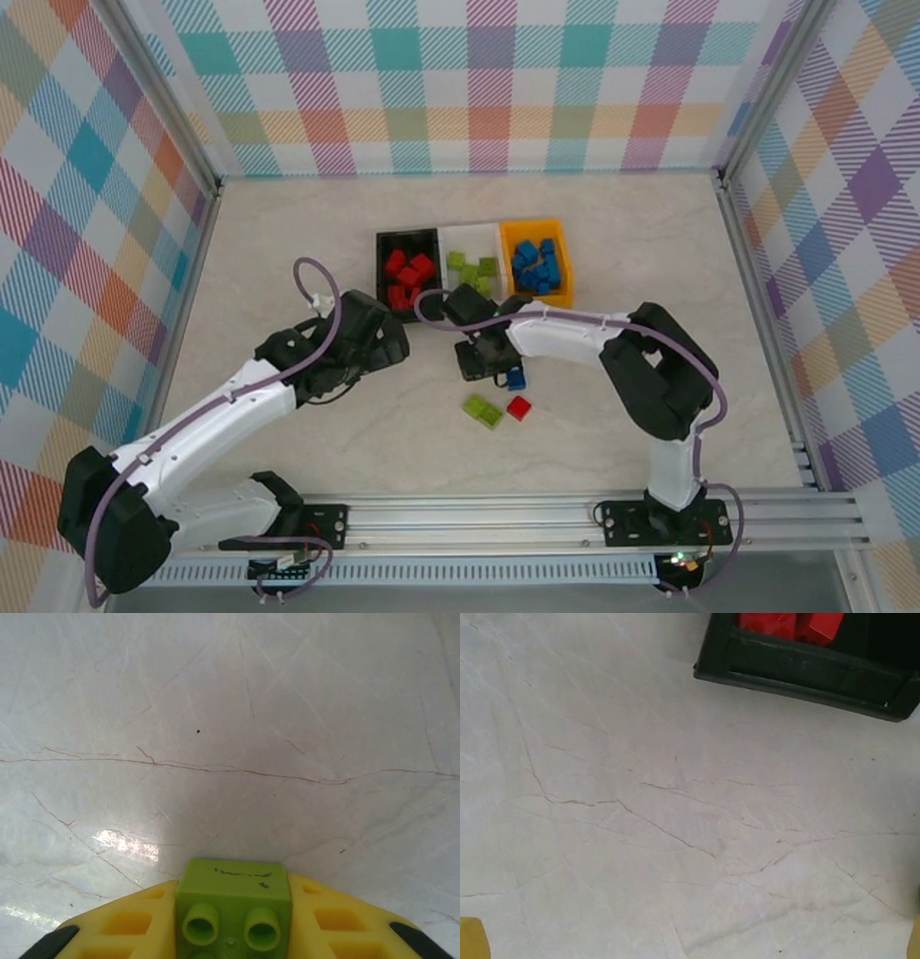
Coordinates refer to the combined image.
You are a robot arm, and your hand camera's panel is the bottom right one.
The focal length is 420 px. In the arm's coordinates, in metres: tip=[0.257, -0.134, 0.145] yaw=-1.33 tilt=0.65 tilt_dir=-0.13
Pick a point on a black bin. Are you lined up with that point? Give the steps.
Black bin: pixel (806, 672)
Where the gripper would land if lowered vertically: (630, 884)
Offset right in the image ≈ 0.080 m
Offset up in the image ≈ 0.103 m
Image right, in the arm's axes = (cos(yaw), sin(yaw)) = (cos(-1.33), sin(-1.33)) = (0.238, -0.971)
Image up, in the arm's axes = (-sin(yaw), cos(yaw)) = (0.971, 0.238)
Move = offset right × image right + offset up × image up = 0.080 × (0.238, -0.971) + 0.103 × (0.971, 0.238) = (0.119, -0.053) m
New position = tip + move = (0.257, -0.134) + (0.119, -0.053) = (0.376, -0.187) m
Distance to move = √(0.119² + (-0.053)²) = 0.130 m
Lined up (within 0.02 m)? 0.130 ≥ 0.02, so no
